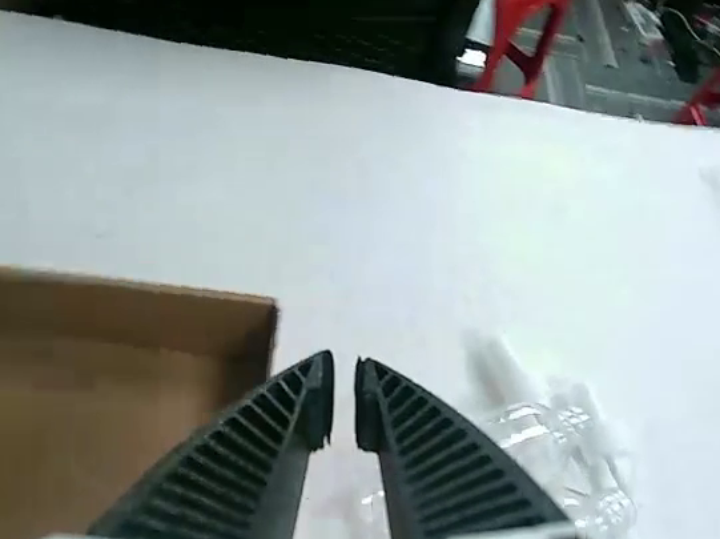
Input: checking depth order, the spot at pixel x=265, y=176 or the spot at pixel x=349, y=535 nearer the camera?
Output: The spot at pixel x=349, y=535
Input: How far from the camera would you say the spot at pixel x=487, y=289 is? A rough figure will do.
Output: 16 in
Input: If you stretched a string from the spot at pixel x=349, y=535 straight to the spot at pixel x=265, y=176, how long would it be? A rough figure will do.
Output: 10 in
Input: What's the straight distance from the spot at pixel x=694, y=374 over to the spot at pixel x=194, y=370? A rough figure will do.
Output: 13 in
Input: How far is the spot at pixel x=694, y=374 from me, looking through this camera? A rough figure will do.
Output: 16 in
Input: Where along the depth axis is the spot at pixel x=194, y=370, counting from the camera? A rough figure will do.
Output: 13 in
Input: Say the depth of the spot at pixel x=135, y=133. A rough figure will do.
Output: 18 in
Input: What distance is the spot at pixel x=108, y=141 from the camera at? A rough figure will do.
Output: 18 in
